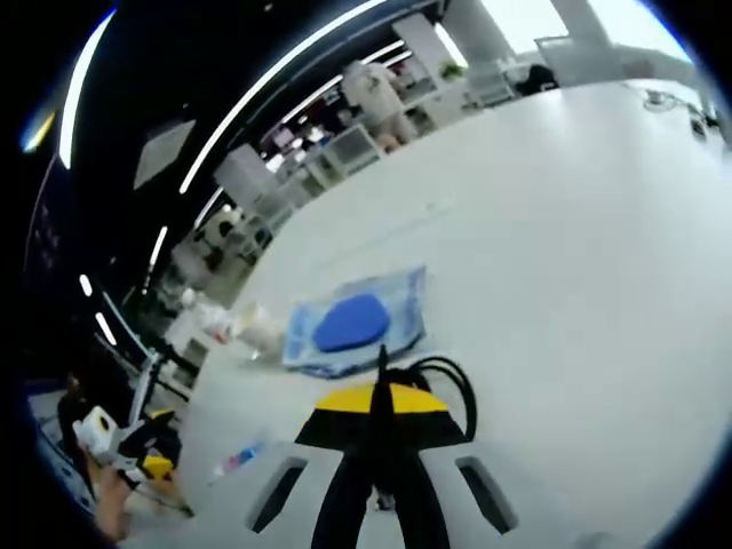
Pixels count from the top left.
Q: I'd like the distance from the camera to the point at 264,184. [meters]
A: The point at 264,184 sits 4.763 m from the camera.
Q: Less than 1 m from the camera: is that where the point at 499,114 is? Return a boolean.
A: True
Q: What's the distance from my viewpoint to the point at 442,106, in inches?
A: The estimated depth of the point at 442,106 from the camera is 88.4 in.
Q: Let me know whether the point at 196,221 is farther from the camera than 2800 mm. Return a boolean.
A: True
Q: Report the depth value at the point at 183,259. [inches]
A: In camera coordinates, the point at 183,259 has a depth of 157.0 in.
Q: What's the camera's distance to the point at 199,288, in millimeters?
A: The z-distance from the camera to the point at 199,288 is 4176 mm.
